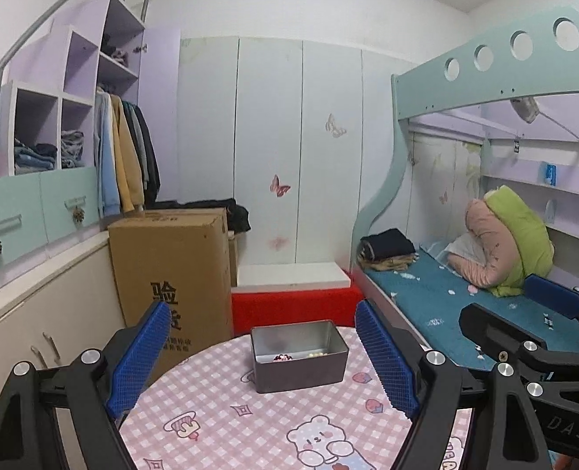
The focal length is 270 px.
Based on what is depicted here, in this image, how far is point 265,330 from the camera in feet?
1.464

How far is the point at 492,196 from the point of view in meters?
1.331

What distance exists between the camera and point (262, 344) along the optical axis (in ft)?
1.488

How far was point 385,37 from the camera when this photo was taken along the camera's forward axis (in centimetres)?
147.9

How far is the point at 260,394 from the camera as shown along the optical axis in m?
0.369

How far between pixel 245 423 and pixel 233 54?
177.4 centimetres

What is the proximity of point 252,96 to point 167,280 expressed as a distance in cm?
117.4

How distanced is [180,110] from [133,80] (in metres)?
0.371

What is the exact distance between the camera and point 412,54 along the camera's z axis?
153.2cm

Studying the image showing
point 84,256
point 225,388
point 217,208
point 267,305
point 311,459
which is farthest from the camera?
point 267,305

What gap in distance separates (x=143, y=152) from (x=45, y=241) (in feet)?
2.533

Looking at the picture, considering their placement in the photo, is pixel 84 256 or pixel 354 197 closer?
pixel 84 256

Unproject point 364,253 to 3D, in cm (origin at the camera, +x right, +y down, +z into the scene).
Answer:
(46.3, 11.2, 162.8)

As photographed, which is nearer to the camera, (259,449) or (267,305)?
(259,449)

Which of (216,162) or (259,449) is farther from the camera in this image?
(216,162)

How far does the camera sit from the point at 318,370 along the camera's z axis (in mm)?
378

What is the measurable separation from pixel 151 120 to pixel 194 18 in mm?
767

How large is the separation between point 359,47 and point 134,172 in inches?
62.87

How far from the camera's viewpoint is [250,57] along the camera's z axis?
1.415 meters

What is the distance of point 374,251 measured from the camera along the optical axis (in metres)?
1.549

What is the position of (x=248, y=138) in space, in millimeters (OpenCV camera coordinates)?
(-237, -581, 1555)

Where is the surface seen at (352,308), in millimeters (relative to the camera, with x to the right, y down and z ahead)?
(373, 430, 1528)

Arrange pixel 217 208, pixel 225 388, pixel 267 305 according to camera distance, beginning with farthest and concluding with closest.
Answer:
pixel 267 305 > pixel 217 208 > pixel 225 388
